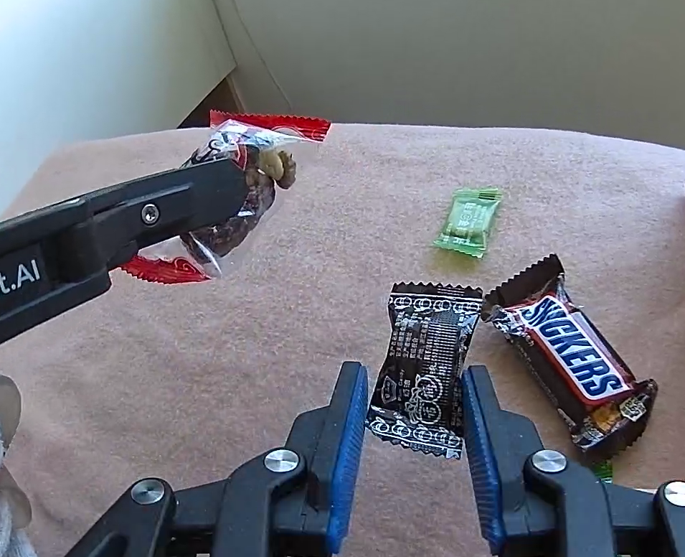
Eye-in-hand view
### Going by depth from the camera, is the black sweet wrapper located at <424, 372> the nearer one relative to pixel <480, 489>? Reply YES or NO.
NO

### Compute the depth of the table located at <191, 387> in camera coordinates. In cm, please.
~19.8 cm

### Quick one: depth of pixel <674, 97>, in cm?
~47.4 cm

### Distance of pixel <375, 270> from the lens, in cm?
~21.1 cm

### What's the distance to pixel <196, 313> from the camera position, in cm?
~22.5 cm

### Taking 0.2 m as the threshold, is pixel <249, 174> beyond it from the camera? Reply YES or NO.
NO

